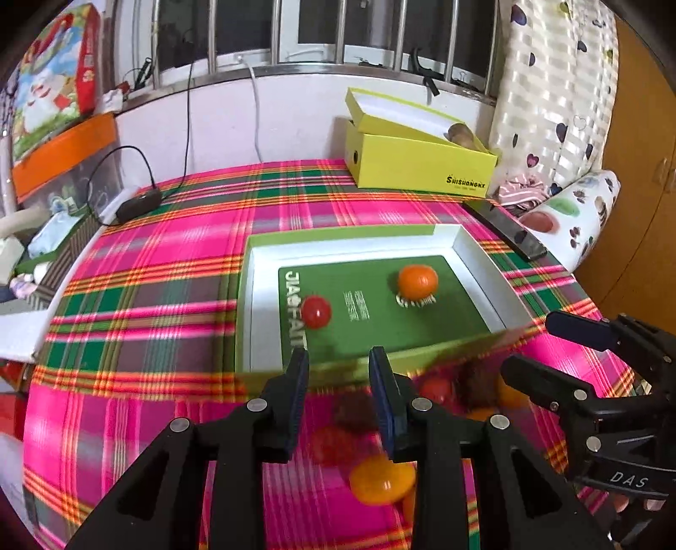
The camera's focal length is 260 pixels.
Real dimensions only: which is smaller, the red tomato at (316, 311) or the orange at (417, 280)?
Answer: red tomato
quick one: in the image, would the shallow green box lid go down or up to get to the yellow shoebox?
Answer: up
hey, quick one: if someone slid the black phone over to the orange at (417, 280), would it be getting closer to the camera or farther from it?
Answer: closer
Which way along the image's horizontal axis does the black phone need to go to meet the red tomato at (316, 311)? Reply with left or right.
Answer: left
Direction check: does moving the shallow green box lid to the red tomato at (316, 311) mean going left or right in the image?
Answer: left
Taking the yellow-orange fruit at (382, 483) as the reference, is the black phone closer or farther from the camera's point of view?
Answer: farther
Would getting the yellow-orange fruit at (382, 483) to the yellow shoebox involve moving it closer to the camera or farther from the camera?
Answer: farther
